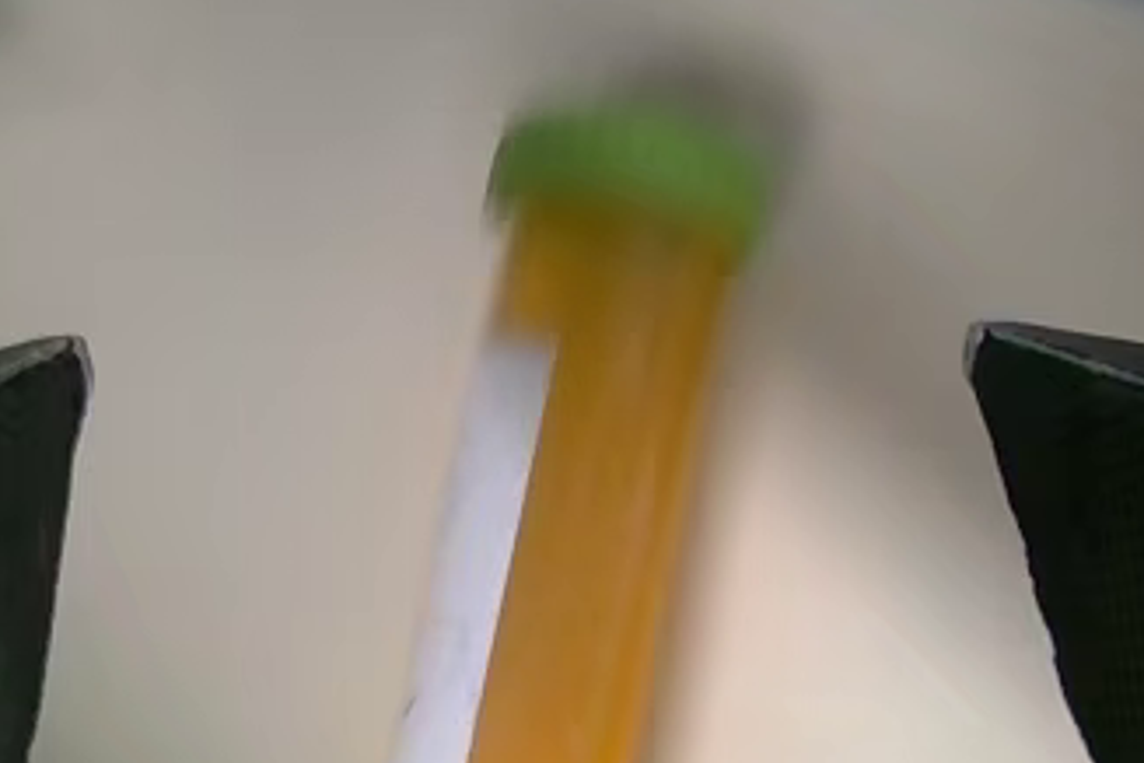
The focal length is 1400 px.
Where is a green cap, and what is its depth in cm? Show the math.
Position in the image: (659, 159)
Endpoints: (504, 143), (770, 187)
Size in the image = √((770 - 504)² + (187 - 143)²) = 270 px
Real size ≈ 3.3 cm
Distance from the camera = focal length × real size / size in the image = 1400 × 3.3 / 270 = 17.1 cm
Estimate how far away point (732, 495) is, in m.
0.171
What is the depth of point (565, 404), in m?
0.162
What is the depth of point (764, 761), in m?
0.163
